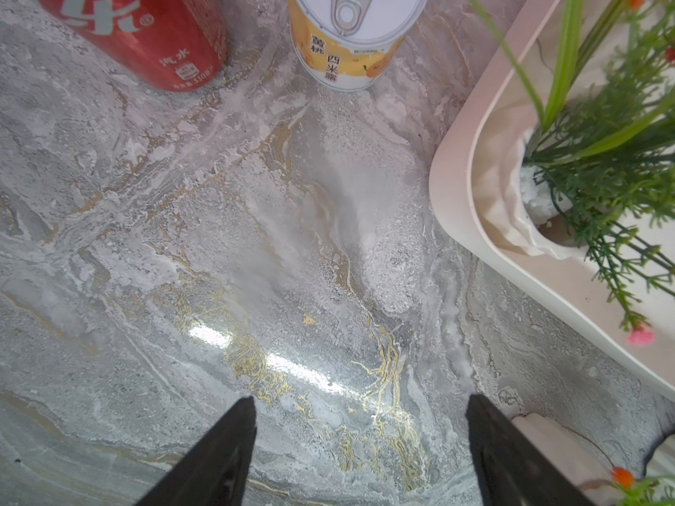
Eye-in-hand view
(1) Keeping the red can at <165, 37> where it is, which way must the potted gypsophila at <615, 162> be moved to reach it, right or left?
Solution: left
(2) Picture-wise, does getting the red can at <165, 37> to the potted gypsophila at <615, 162> require moving it down or up?
Solution: down
